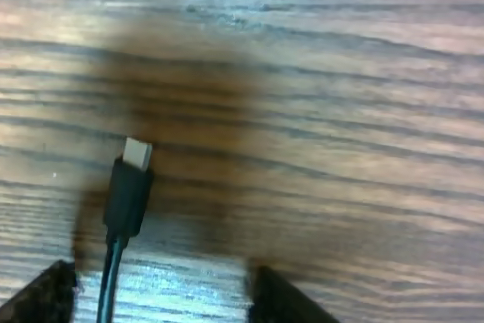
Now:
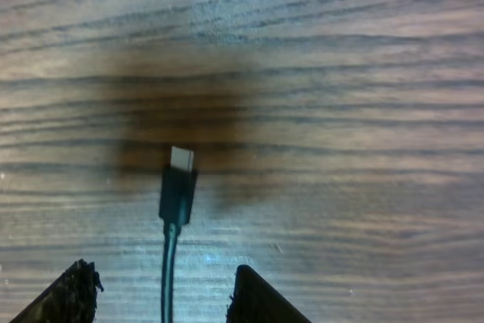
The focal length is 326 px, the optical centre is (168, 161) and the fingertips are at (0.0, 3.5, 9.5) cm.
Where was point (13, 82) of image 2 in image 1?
out of view
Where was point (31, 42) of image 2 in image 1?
out of view
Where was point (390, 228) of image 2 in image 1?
[383, 276]
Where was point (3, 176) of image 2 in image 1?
out of view
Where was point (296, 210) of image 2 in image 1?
[277, 240]
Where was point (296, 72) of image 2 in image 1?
[300, 74]
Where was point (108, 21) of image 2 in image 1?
out of view
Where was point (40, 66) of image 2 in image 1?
out of view
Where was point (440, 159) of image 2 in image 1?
[452, 203]
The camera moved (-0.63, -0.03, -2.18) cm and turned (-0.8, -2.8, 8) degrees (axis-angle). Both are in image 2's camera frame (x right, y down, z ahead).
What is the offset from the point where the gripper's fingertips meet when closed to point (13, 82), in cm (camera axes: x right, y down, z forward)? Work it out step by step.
In image 1: out of view, so can't triangulate
Depth by eye ≈ 11.5 cm
Right of the camera = (x - centre x) * depth / focal length = (13 - 168) * 11.5 / 326 = -5.5 cm
Down from the camera = (y - centre y) * depth / focal length = (82 - 161) * 11.5 / 326 = -2.8 cm
From the fingertips = (right, down, depth) - fingertips = (-5.5, -2.8, 11.5) - (0.0, 3.5, 9.5) = (-5.5, -6.3, 2.0) cm
Between the fingers? no
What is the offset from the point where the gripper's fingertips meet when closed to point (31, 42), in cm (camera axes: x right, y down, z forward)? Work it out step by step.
In image 1: out of view, so can't triangulate
Depth by eye ≈ 11.1 cm
Right of the camera = (x - centre x) * depth / focal length = (31 - 168) * 11.1 / 326 = -4.7 cm
Down from the camera = (y - centre y) * depth / focal length = (42 - 161) * 11.1 / 326 = -4.1 cm
From the fingertips = (right, down, depth) - fingertips = (-4.7, -4.1, 11.1) - (0.0, 3.5, 9.5) = (-4.7, -7.6, 1.6) cm
Between the fingers? no
